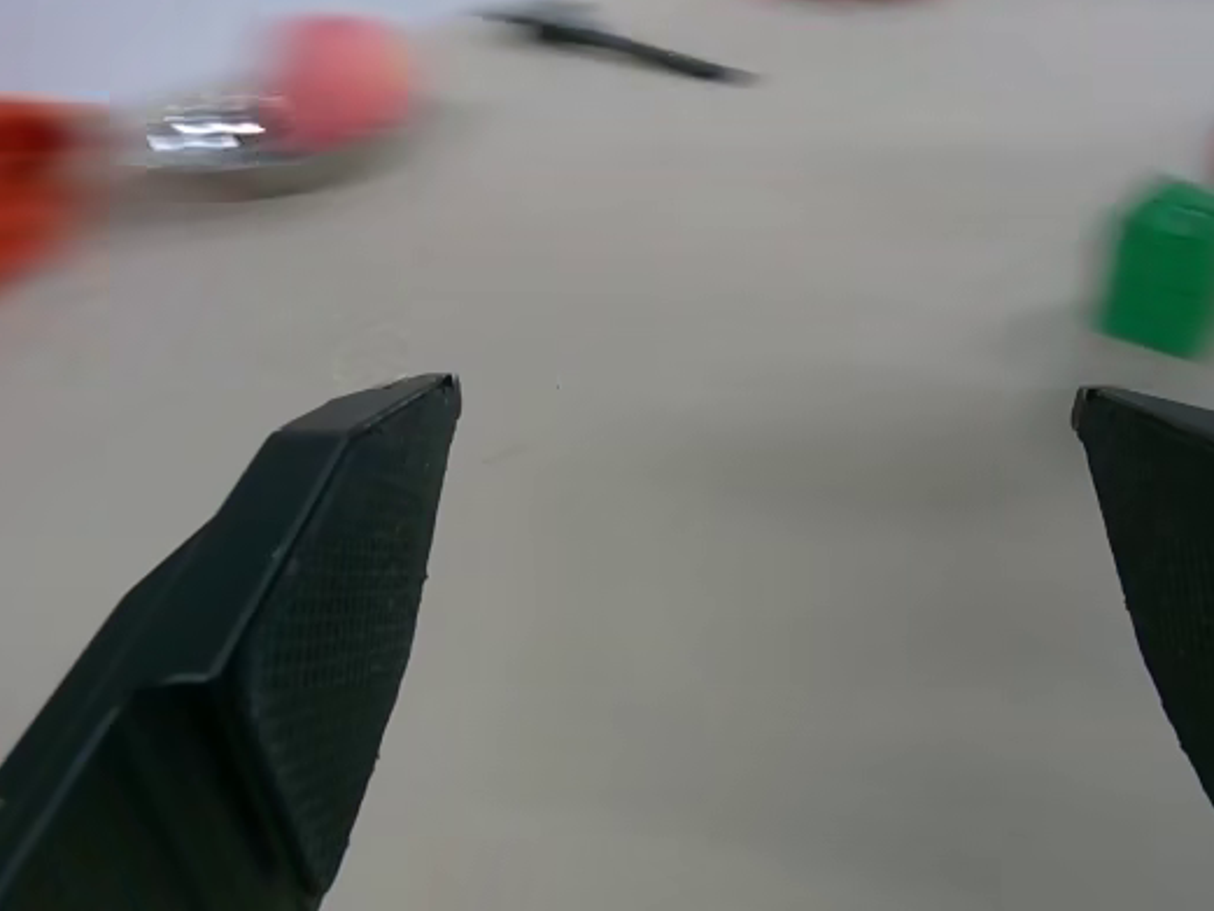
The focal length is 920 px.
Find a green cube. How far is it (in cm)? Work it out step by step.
Position in the image: (1184, 236)
Opposite edges: (1151, 348), (1198, 187)
Size in the image = √((1198 − 1151)² + (348 − 187)²) = 168 px
Physical size ≈ 5.0 cm
Distance = focal length × physical size / size in the image = 920 × 5.0 / 168 = 27.4 cm
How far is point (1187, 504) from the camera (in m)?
0.08
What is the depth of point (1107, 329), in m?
0.29
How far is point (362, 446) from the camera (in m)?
0.07
